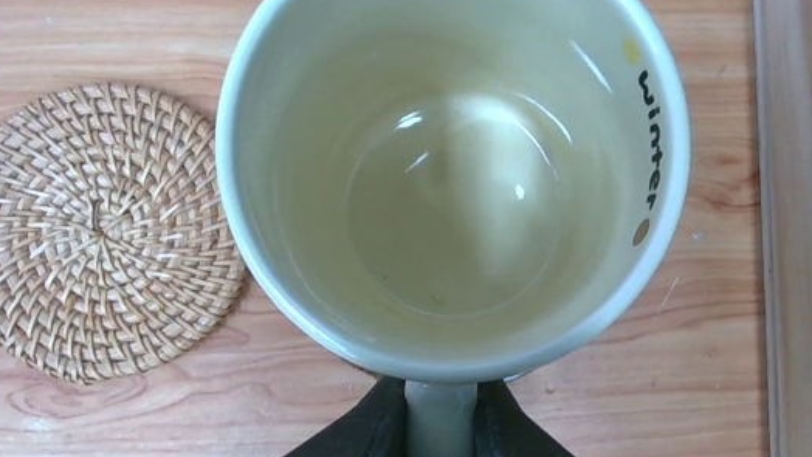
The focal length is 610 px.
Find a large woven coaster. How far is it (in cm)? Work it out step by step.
Location: (112, 267)
Edge pixels: (66, 90), (130, 374)
Size in pixels = sqrt((130 - 66)**2 + (374 - 90)**2) = 291 px
Real size ~ 9.7 cm
Distance from the camera = focal length * real size / size in pixels = 610 * 9.7 / 291 = 20.3 cm
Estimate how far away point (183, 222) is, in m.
0.20
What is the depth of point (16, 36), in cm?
20.3
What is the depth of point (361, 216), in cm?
13.9
